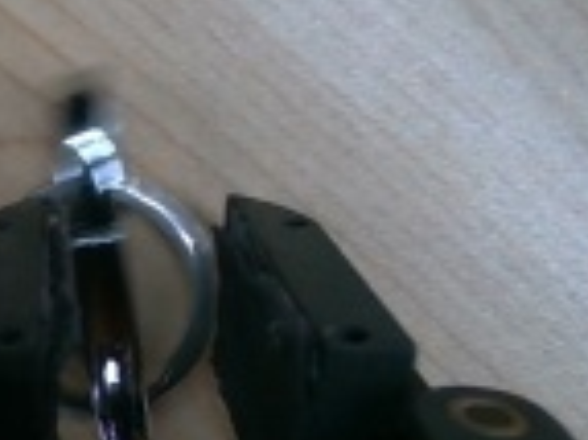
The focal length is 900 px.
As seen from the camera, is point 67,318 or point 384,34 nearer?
point 67,318

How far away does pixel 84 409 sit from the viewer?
114 millimetres

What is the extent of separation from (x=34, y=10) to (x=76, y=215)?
0.089 ft

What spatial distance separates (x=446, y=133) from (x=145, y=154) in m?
0.04

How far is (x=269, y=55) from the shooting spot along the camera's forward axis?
117 mm

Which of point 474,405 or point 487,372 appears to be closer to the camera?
point 474,405

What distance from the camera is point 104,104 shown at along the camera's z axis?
0.371 ft

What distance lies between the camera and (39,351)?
6.9 cm

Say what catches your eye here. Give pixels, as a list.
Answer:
- metal ring [141,294]

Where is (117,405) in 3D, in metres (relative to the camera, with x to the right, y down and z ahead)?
(-0.021, 0.022, 0.103)

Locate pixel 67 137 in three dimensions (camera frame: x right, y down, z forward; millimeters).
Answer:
(-29, -11, 112)

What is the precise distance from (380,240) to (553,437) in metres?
0.05

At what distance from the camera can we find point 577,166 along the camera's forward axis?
124 millimetres

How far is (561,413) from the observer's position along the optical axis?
0.12m

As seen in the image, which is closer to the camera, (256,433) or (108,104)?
(256,433)

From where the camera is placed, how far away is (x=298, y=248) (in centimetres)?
8.8

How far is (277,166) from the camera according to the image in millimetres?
117
